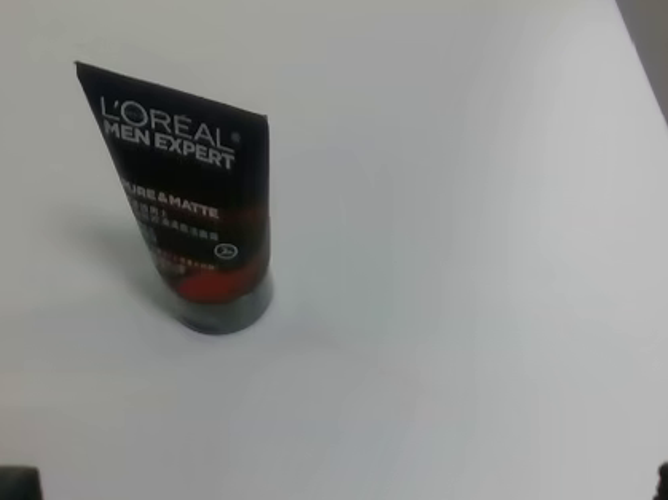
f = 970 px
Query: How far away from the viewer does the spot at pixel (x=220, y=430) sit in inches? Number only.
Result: 17
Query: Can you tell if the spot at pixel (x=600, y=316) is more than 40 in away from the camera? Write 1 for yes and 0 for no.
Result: 0
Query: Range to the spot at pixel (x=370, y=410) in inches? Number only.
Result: 17
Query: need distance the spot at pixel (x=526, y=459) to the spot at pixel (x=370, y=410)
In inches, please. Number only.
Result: 3
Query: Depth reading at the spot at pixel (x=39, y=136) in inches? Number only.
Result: 21
